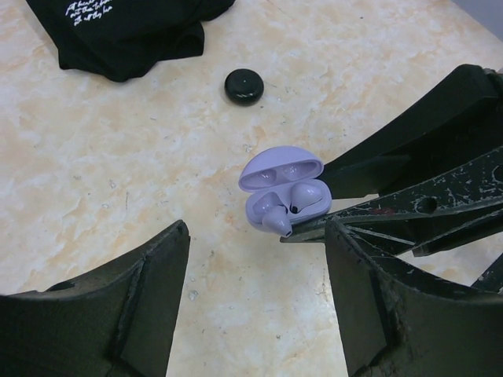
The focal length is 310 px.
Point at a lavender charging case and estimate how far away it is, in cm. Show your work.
Location: (278, 168)
Edges: (274, 147), (293, 224)
Span in the image = sqrt((293 - 274)^2 + (224 - 147)^2) = 79 px
True span ≈ 4.3 cm
Distance = focal length * true span / span in the image = 310 * 4.3 / 79 = 16.9 cm
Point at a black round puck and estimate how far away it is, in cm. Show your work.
Location: (244, 82)
Edges: (225, 87), (263, 87)
Span in the image = 263 - 225 = 38 px
True span ≈ 4.7 cm
Distance = focal length * true span / span in the image = 310 * 4.7 / 38 = 38.3 cm
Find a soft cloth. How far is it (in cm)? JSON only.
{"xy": [115, 39], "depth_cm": 33.1}
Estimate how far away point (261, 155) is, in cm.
16.5
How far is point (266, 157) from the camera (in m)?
0.163
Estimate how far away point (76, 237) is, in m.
0.302
